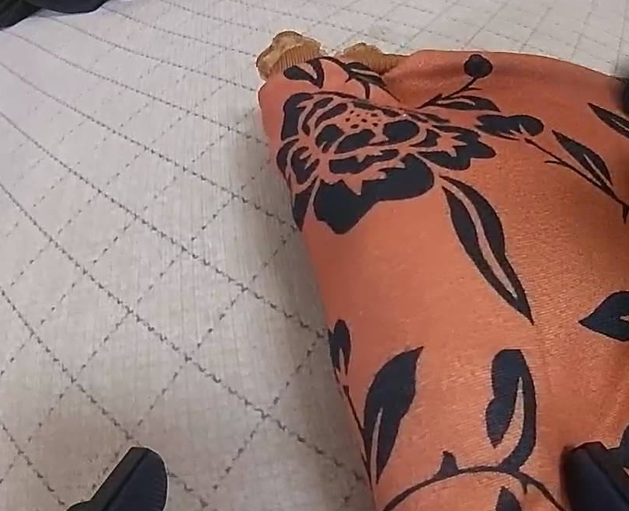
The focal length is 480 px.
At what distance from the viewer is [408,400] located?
9.4 centimetres

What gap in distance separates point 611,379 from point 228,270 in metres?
0.133

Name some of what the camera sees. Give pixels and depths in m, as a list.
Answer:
- orange garment [517,262]: 0.109 m
- pink quilted bed [51,247]: 0.194 m

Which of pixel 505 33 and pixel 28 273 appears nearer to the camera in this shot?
pixel 28 273

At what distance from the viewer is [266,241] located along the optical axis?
0.183 m

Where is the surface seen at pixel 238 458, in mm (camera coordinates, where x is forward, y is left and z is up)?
(128, 23, -58)

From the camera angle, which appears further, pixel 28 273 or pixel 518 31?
pixel 518 31

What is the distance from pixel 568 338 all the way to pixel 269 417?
0.286ft

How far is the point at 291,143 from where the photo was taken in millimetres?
158

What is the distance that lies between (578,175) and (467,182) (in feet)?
0.143

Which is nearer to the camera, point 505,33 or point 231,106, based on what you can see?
point 231,106

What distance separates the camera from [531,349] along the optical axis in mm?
97

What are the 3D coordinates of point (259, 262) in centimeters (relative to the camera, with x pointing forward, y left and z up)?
(17.7, 2.0, -0.2)

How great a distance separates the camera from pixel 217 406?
13.9cm

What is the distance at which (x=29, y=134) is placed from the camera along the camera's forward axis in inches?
10.44

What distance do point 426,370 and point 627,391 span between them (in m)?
0.059

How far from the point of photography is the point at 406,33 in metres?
0.308

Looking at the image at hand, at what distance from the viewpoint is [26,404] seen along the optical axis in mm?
145
